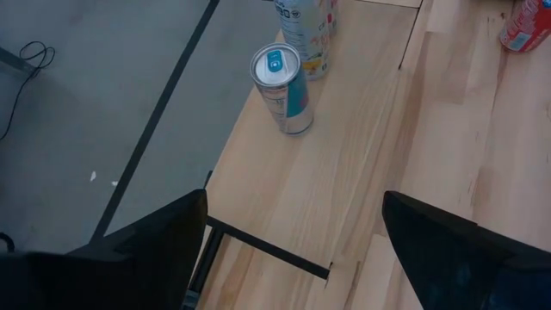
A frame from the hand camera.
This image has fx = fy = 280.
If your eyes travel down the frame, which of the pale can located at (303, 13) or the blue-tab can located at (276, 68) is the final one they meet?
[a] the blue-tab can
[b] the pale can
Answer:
a
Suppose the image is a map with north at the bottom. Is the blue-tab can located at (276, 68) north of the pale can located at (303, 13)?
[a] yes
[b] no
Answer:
a
